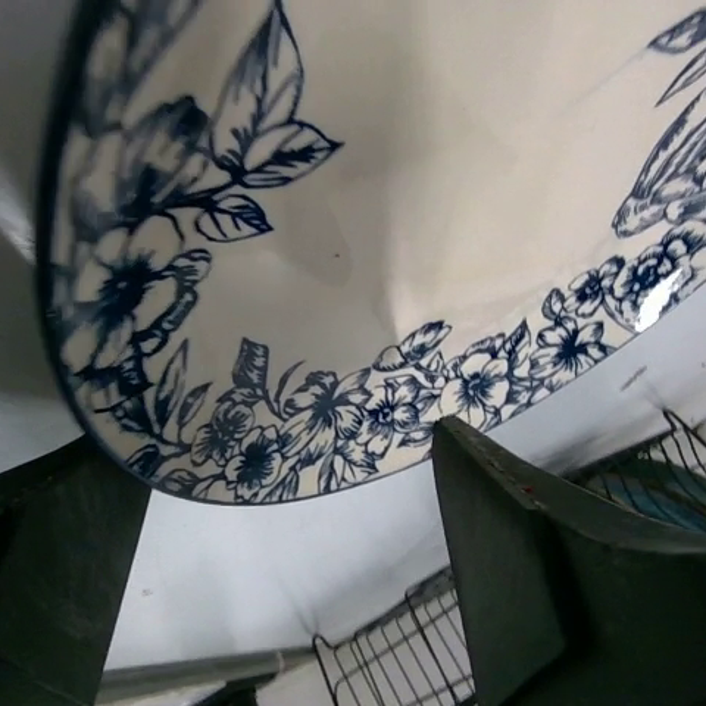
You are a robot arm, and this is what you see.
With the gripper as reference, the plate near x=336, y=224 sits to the right.
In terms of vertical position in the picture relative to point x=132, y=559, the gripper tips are further up.
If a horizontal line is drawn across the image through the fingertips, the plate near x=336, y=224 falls above it.
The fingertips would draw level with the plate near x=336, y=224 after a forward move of 0.01 metres.
